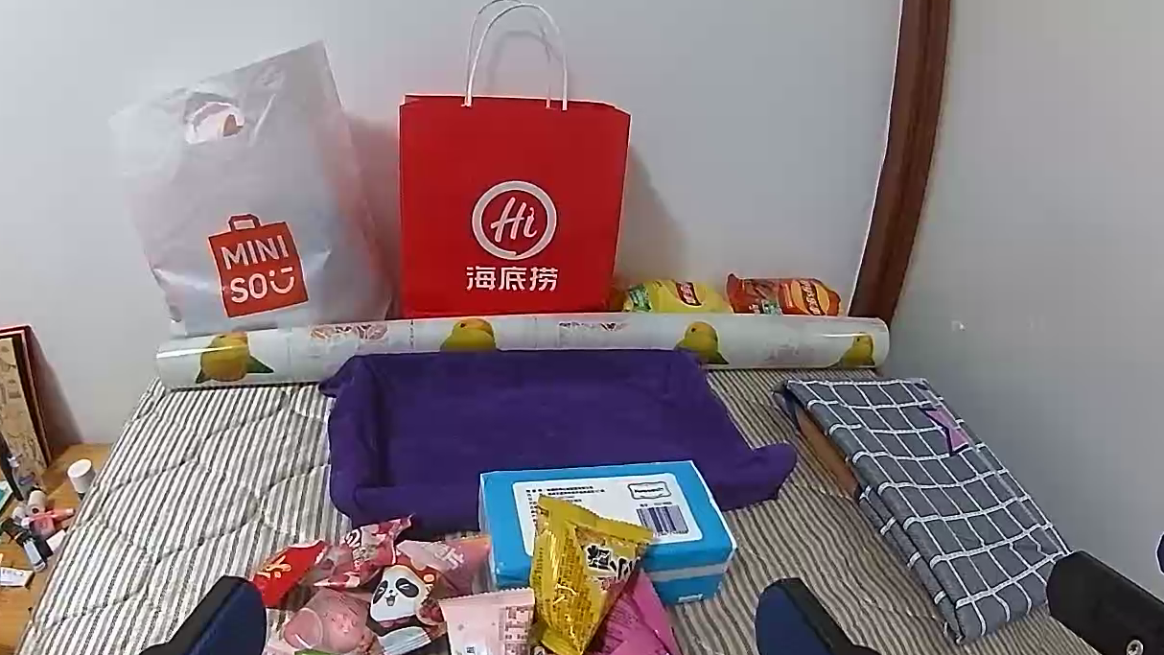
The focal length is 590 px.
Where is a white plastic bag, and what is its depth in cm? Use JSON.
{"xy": [236, 209], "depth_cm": 48.7}
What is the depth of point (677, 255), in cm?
74.8
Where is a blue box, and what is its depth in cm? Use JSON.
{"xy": [694, 550], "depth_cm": 34.8}
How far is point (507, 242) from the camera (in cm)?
58.2
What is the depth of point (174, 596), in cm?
35.2
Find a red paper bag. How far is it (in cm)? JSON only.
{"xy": [514, 209], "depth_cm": 56.0}
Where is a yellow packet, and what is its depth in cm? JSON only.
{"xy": [581, 583], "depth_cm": 29.7}
